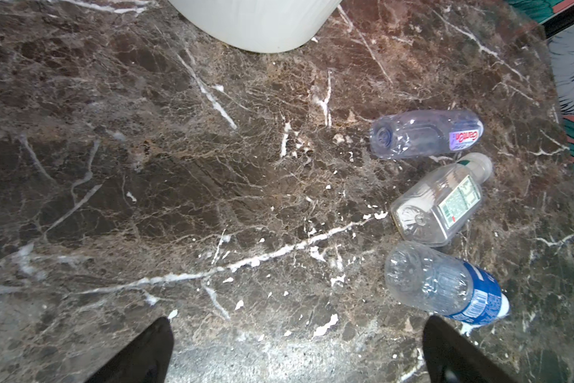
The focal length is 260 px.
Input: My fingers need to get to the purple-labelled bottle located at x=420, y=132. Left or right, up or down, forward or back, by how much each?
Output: 0.148 meters to the right / 0.005 meters up / 0.226 meters forward.
